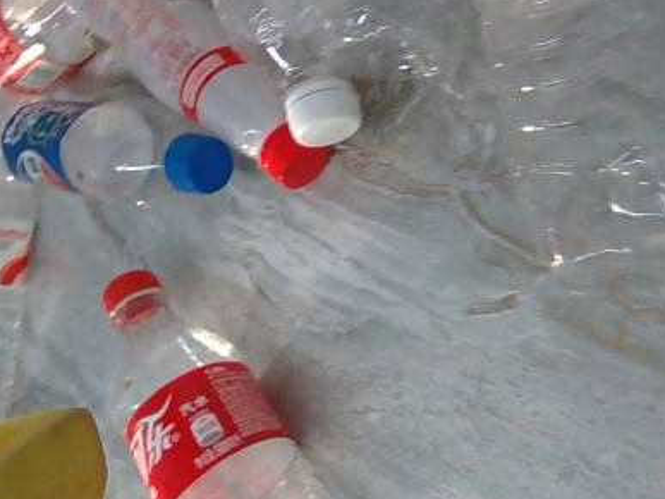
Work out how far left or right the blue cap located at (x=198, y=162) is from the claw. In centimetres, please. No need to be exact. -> 11 to the left
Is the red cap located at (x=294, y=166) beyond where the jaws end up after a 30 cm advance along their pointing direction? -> No.
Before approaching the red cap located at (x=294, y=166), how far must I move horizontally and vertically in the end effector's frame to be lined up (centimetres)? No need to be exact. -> 6 to the left, 6 down
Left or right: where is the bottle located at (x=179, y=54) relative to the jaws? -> left
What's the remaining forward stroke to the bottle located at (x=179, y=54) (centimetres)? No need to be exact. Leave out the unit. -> 26
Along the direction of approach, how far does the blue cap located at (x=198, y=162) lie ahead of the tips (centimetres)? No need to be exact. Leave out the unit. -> 23
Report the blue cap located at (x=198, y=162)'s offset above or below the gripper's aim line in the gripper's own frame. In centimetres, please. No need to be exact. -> 6 down
